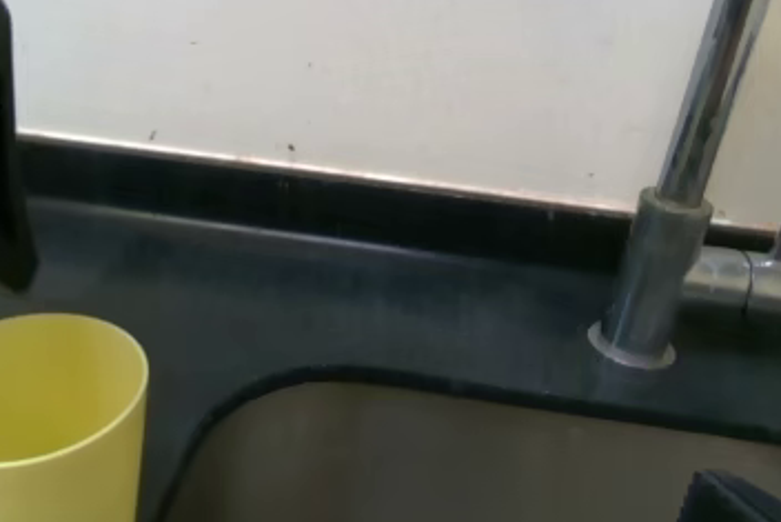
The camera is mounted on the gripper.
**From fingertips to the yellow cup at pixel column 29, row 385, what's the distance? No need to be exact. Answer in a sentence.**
Distance is 7 inches.

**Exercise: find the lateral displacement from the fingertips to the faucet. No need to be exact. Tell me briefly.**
Looks like 6 inches to the right.

